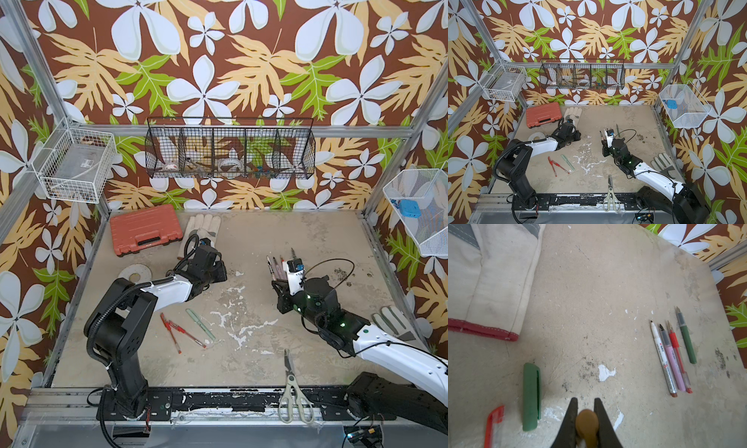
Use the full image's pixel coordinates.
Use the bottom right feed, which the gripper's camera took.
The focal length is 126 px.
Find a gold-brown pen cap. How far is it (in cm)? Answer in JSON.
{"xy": [587, 423], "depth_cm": 6.4}
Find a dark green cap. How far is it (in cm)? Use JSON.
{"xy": [530, 396], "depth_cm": 12.2}
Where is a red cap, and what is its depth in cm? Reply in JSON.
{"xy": [494, 423], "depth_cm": 11.2}
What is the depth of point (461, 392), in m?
0.11
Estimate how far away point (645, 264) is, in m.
0.29
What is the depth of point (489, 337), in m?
0.13
